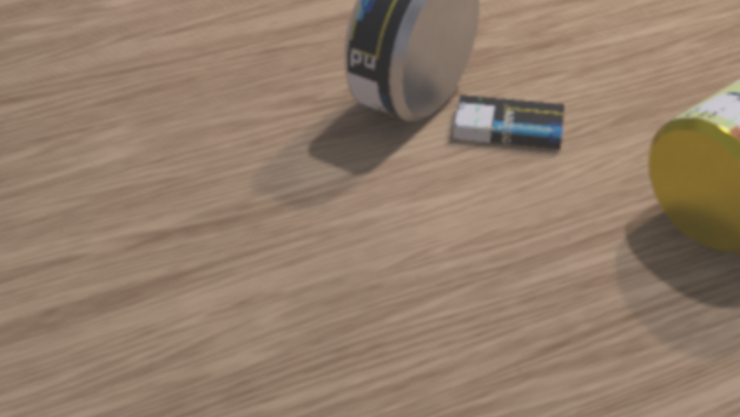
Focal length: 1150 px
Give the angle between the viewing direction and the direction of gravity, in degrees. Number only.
49

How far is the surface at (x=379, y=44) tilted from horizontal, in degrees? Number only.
66

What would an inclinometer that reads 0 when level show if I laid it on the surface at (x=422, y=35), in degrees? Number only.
90

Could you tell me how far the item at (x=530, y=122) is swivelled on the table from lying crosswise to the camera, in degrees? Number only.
10

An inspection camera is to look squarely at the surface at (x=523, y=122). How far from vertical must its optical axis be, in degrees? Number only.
1

